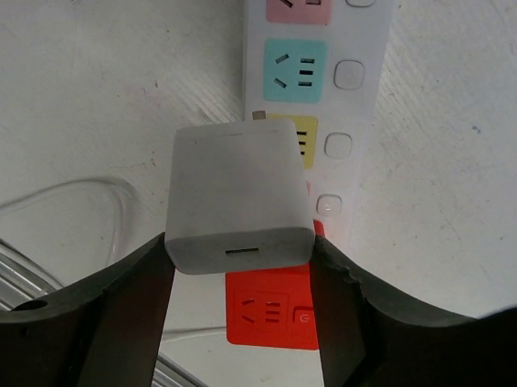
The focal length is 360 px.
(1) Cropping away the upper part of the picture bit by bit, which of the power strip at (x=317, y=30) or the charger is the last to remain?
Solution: the charger
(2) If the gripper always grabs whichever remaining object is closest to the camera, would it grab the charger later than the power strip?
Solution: no
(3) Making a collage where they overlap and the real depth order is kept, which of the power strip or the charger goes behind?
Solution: the power strip
